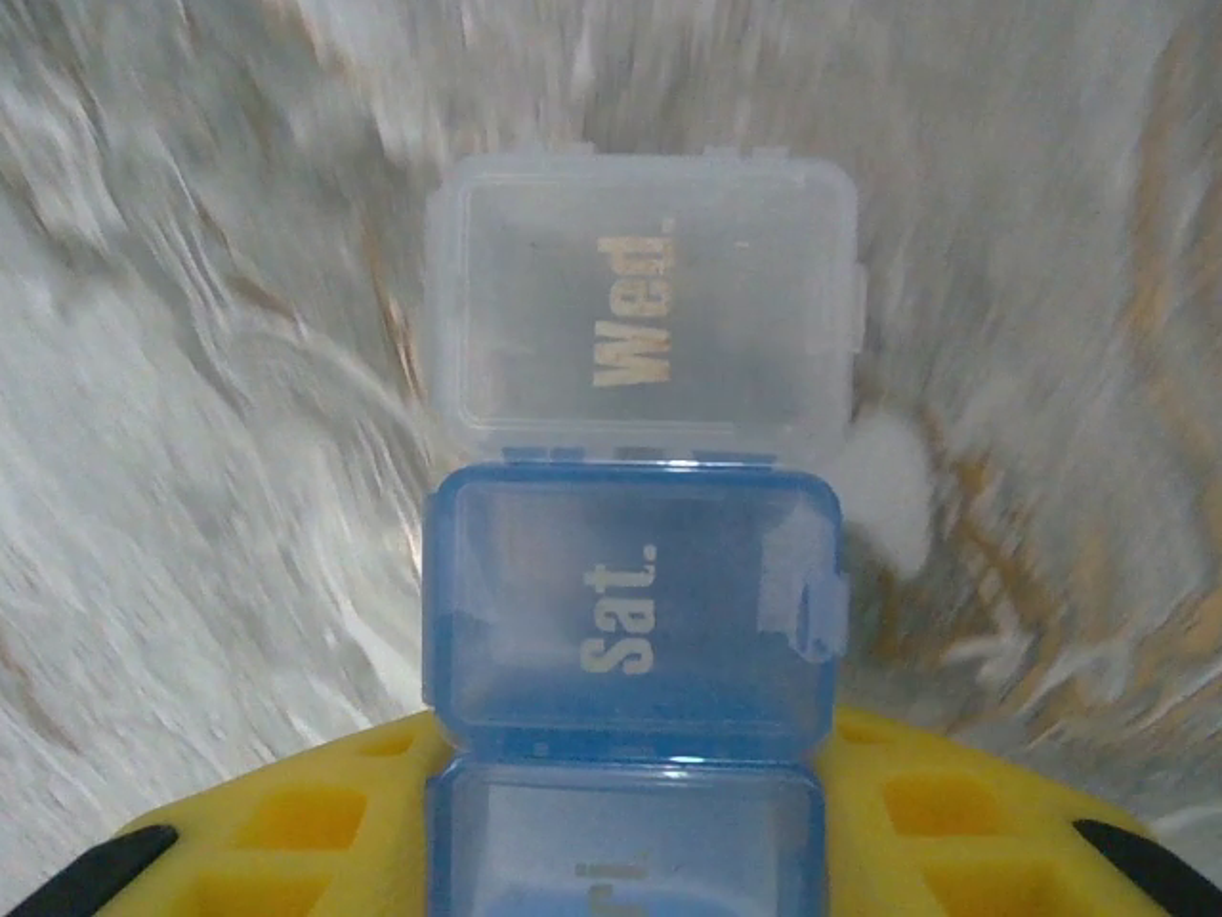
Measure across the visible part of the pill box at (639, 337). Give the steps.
Real size ≈ 2.9 cm
Opposite edges: (636, 458), (645, 156)
Size in the image = √((645 − 636)² + (458 − 156)²) = 302 px
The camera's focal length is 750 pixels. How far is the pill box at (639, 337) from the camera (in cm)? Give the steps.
Distance = focal length × real size / size in the image = 750 × 2.9 / 302 = 7.2 cm
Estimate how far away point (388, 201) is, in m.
0.11
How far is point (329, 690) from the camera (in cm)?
12.9
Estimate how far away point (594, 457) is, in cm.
7.1
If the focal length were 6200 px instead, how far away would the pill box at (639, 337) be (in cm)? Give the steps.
Distance = focal length × real size / size in the image = 6200 × 2.9 / 302 = 59.5 cm
